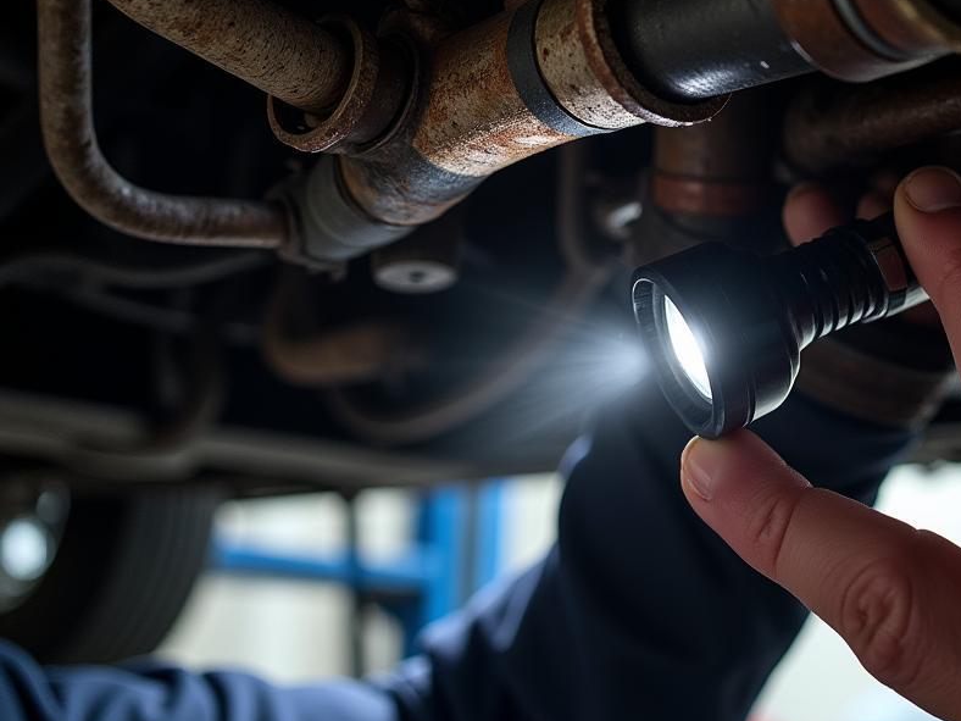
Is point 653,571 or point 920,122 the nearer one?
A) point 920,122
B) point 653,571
A
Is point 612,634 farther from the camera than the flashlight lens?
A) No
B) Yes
B
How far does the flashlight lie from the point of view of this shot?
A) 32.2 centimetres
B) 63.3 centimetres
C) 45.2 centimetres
A
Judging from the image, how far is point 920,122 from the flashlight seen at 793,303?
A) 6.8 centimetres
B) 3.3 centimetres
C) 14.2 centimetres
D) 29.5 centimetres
A
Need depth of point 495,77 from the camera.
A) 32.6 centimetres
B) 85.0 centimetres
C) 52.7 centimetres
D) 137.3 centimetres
A
